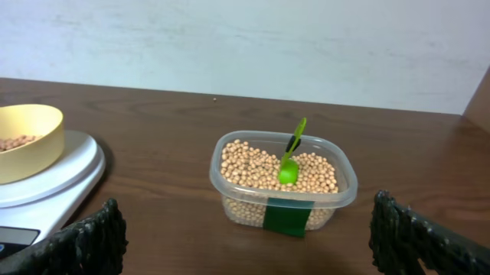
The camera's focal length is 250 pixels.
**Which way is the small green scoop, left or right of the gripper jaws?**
Right

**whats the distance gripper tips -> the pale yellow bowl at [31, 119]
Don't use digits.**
Thirty-seven centimetres

